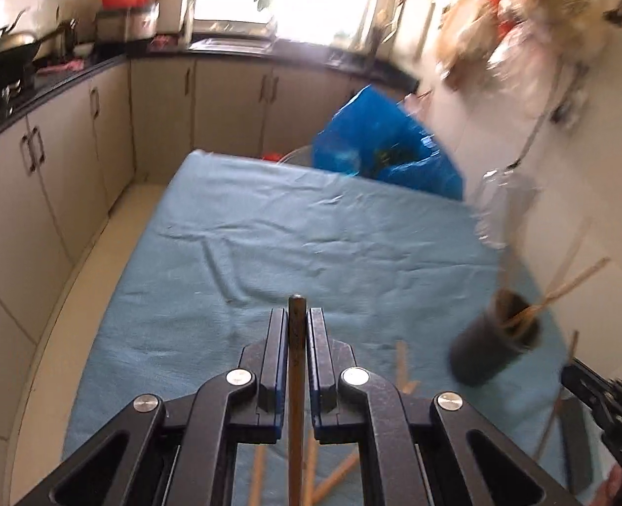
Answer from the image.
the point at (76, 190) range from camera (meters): 0.931
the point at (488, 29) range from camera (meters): 0.631
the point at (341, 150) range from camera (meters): 0.768
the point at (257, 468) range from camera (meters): 0.209
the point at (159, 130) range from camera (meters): 1.356
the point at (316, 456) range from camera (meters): 0.228
